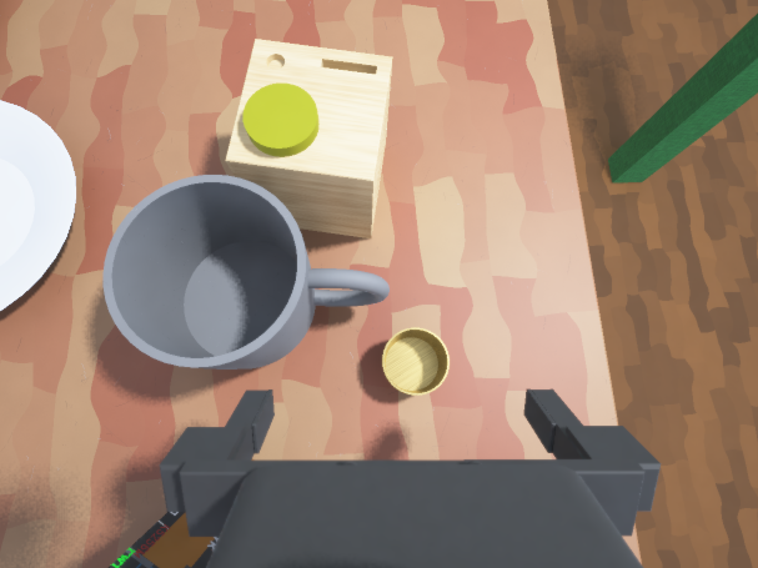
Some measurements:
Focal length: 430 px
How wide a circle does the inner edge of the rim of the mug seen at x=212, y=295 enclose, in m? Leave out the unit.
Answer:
0.09
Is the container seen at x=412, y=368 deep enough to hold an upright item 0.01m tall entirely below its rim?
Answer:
Yes.
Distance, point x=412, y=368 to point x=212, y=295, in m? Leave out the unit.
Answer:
0.13
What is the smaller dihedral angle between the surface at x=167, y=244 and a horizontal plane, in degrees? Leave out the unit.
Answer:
87
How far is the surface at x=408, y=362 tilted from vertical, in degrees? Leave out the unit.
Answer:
90
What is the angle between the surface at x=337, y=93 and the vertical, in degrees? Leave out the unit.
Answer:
90
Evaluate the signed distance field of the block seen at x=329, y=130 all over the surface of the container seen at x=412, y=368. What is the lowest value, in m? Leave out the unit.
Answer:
0.07
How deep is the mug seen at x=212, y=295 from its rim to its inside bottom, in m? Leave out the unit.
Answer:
0.07
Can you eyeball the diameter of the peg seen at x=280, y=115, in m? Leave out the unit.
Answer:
0.04
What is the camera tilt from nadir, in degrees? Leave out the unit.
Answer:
15
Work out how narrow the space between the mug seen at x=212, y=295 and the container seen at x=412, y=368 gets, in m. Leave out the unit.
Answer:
0.02
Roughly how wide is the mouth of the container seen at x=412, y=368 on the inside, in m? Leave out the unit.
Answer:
0.04
